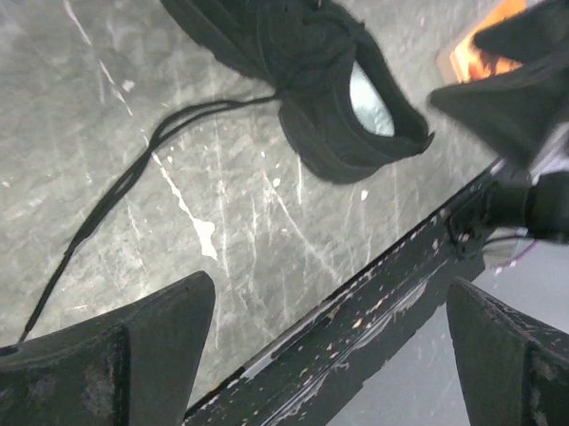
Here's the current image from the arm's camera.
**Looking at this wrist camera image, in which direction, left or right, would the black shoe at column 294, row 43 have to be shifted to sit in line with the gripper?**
Right

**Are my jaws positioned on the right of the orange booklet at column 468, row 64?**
No

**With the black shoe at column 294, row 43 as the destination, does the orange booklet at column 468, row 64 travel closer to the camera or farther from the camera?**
Closer

